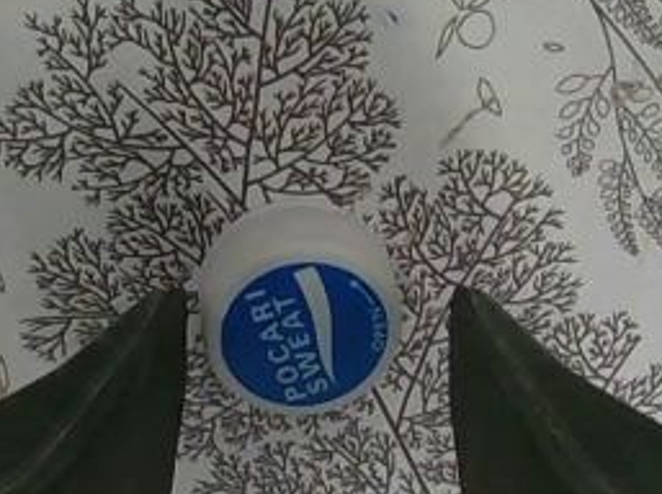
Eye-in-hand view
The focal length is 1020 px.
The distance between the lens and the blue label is 14 centimetres.
